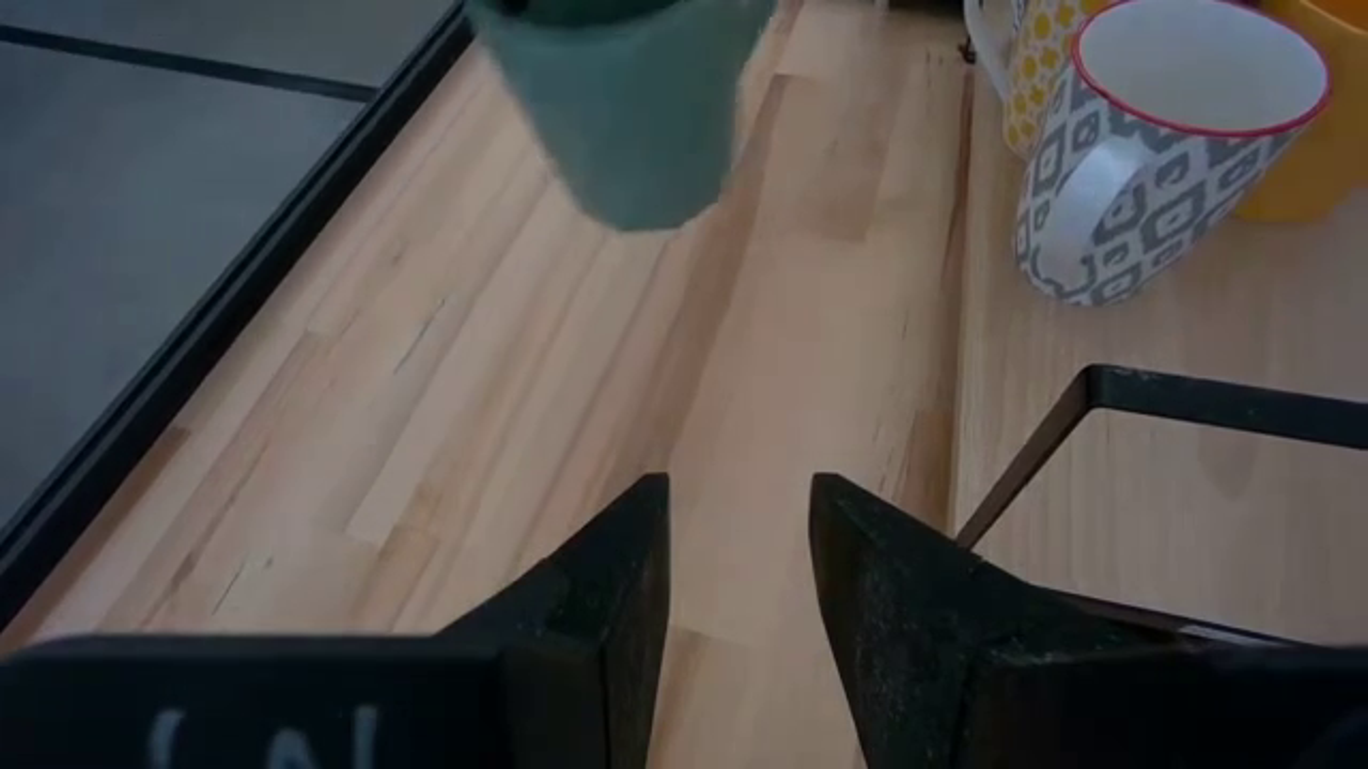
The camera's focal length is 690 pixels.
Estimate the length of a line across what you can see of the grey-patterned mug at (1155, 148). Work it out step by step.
Physical span ≈ 8.1 cm
Edge pixels: (1073, 72), (1226, 214)
Apparent span = √((1226 − 1073)² + (214 − 72)²) = 209 px
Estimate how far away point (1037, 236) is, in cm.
29.9
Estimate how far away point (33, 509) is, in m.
0.34
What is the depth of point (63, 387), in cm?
129.9
